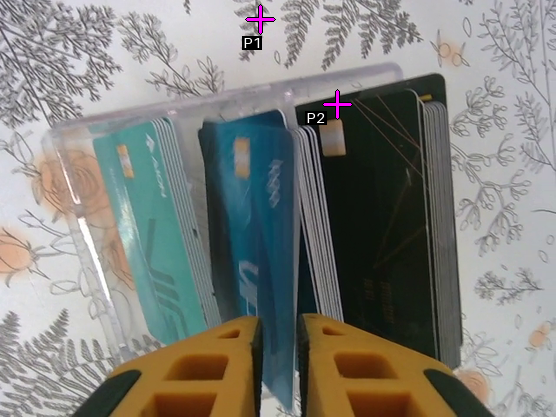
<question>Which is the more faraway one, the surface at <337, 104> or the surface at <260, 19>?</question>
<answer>The surface at <260, 19> is further away.</answer>
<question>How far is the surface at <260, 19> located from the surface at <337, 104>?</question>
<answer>The distance is about 7.7 cm.</answer>
